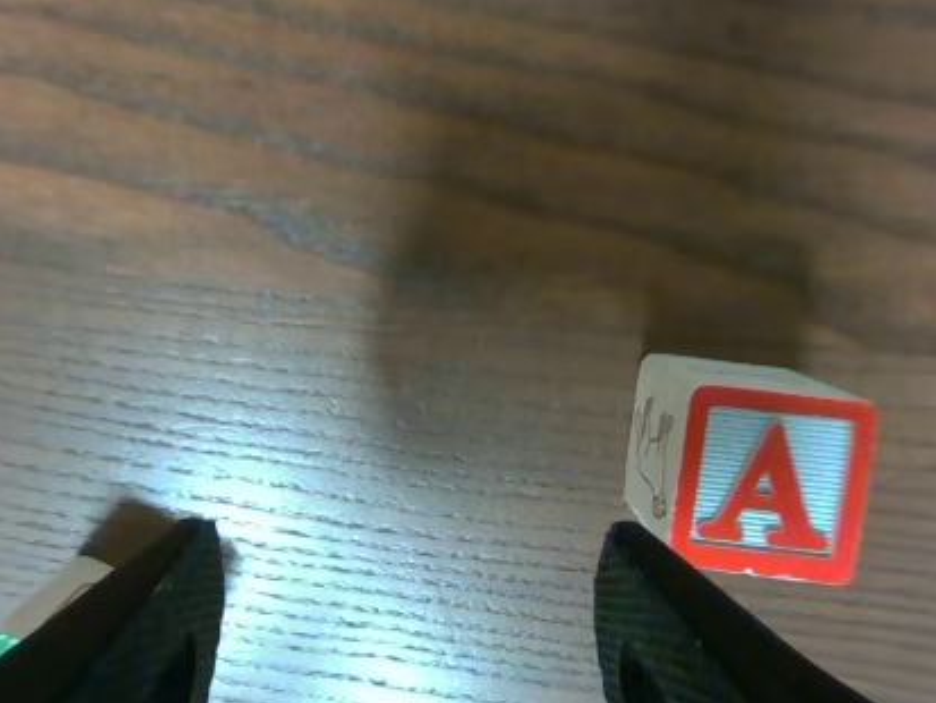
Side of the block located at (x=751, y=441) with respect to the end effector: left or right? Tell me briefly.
For the block located at (x=751, y=441), it's right.
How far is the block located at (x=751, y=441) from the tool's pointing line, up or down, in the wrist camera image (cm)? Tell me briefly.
Shift 0.3 centimeters up to line up.
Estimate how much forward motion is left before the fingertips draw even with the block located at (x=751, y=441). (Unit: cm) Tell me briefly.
Approximately 2.0 centimeters.
